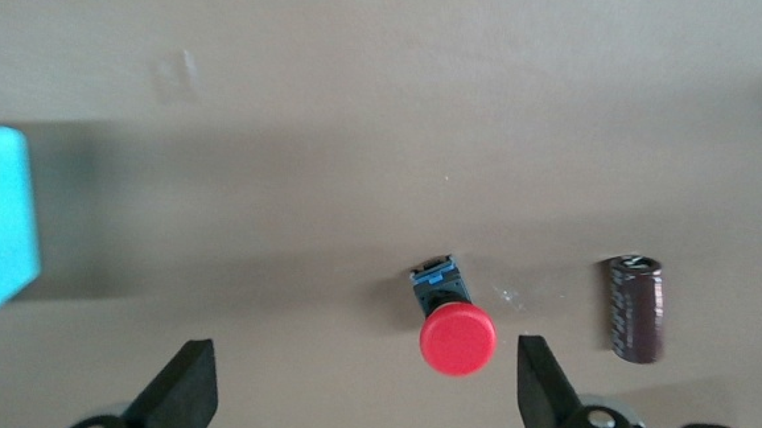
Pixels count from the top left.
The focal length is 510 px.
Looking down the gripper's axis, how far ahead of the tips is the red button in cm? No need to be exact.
Roughly 9 centimetres ahead of the tips.
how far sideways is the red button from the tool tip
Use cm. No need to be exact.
4 centimetres to the right, approximately.
